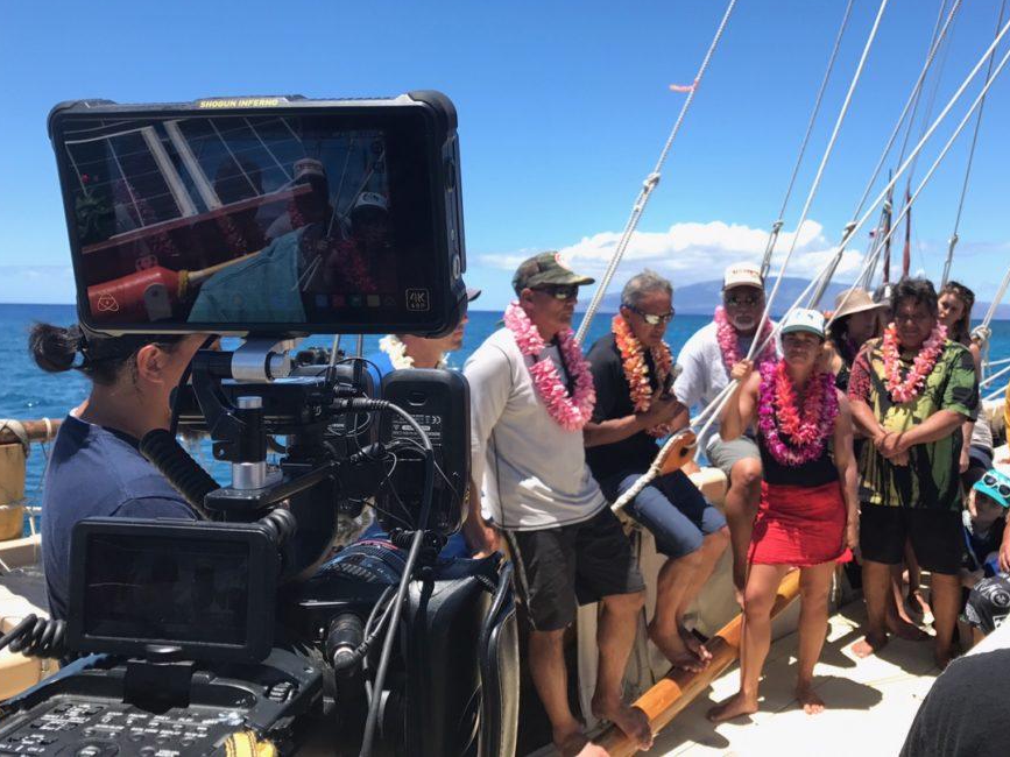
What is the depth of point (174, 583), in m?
1.103
